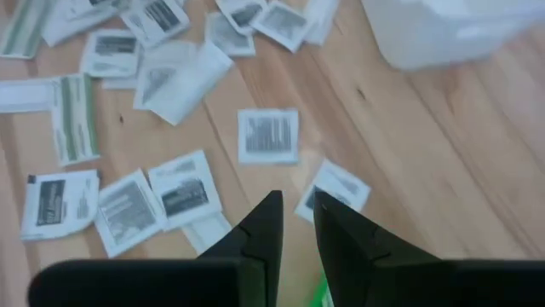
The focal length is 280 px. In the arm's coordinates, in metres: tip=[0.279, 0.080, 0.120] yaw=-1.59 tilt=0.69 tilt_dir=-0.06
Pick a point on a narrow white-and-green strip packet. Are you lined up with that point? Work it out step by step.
Narrow white-and-green strip packet: at (72, 111)
Spot straight below the gripper: (287, 225)
Error right in the picture ≈ -0.191 m
Error up in the picture ≈ 0.097 m
Picture right, in the arm's axes = (cos(yaw), sin(yaw)) = (cos(-1.59), sin(-1.59)) = (-0.019, -1.000)
Picture up, in the arm's axes = (-sin(yaw), cos(yaw)) = (1.000, -0.019)
Move = error right * picture right + error up * picture up = -0.191 * (-0.019, -1.000) + 0.097 * (1.000, -0.019) = (0.101, 0.189) m
Goal = tip + move = (0.279, 0.080) + (0.101, 0.189) = (0.380, 0.269) m
Distance to move = sqrt(0.101^2 + 0.189^2) = 0.214 m
Lined up (within 0.02 m)? 0.214 >= 0.02, so no
